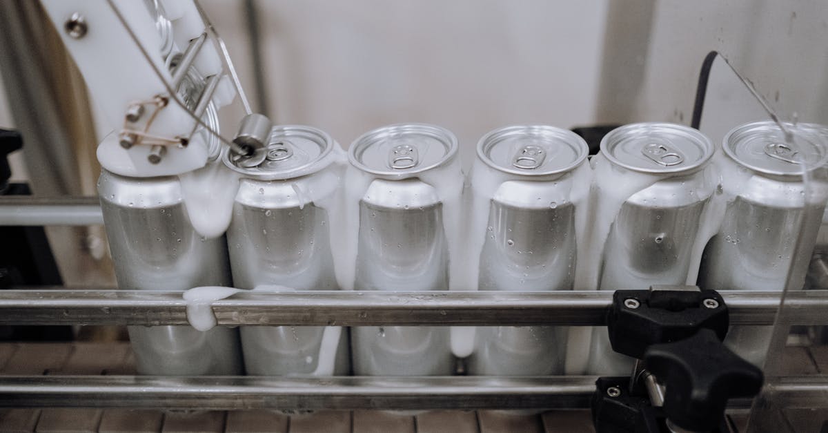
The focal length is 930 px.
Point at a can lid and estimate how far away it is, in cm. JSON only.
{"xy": [657, 148], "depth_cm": 51.1}
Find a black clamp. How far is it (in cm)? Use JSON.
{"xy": [671, 364], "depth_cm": 42.0}
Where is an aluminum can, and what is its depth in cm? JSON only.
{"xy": [647, 215], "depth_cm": 48.1}
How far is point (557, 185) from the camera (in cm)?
48.2
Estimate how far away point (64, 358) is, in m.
0.60
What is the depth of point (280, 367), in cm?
54.2
